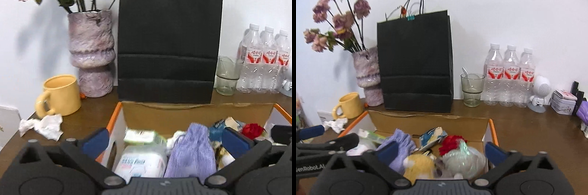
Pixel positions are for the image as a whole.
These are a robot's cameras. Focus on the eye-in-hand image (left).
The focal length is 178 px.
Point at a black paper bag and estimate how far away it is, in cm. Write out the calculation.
Location: (170, 40)
Edge pixels: (117, 37), (219, 42)
Size in the image = √((219 − 117)² + (42 − 37)²) = 102 px
Physical size ≈ 25.3 cm
Distance = focal length × physical size / size in the image = 178 × 25.3 / 102 = 44.2 cm
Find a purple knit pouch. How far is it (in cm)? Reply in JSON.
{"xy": [191, 151], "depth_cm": 25.4}
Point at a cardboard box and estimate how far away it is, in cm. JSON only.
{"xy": [197, 113], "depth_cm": 33.7}
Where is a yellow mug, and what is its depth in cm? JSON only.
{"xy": [59, 94], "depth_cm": 36.5}
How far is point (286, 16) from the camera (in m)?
0.496
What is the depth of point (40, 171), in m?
0.054
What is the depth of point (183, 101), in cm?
48.0
